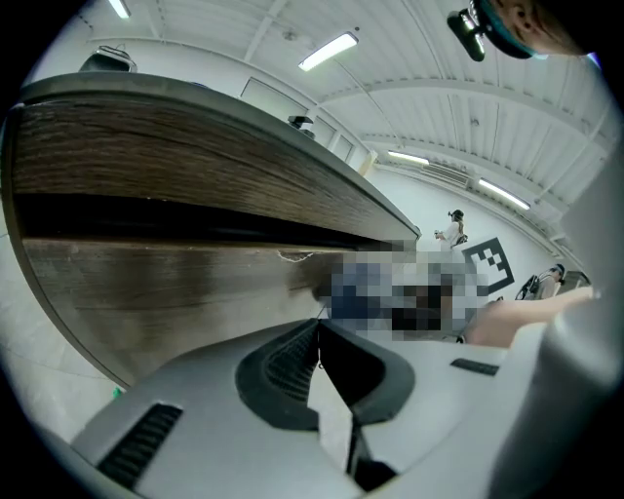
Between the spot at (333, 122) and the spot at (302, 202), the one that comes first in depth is the spot at (302, 202).
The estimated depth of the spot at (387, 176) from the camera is 14 feet.
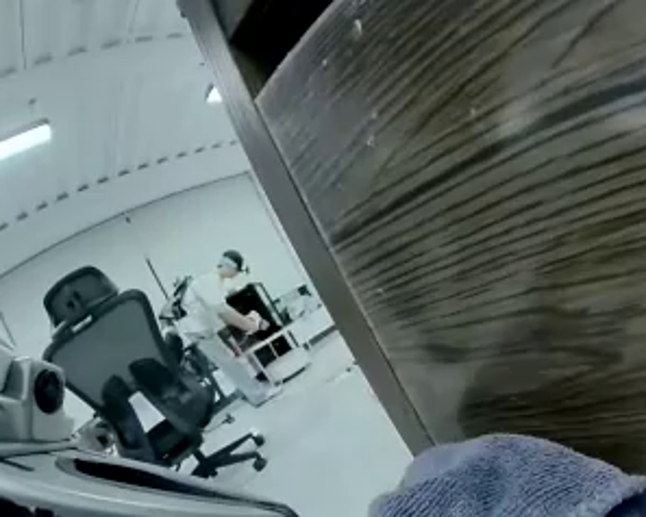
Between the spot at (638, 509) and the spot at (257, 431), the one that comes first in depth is the spot at (638, 509).
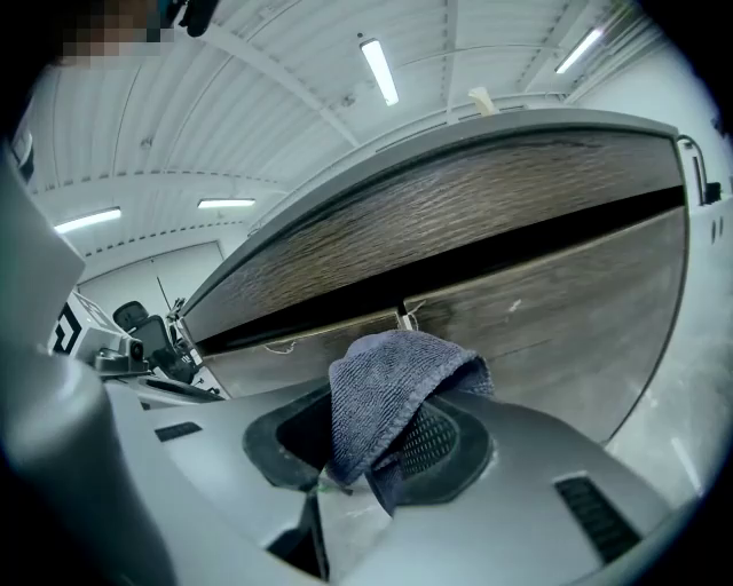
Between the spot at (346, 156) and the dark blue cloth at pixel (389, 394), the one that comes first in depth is the dark blue cloth at pixel (389, 394).
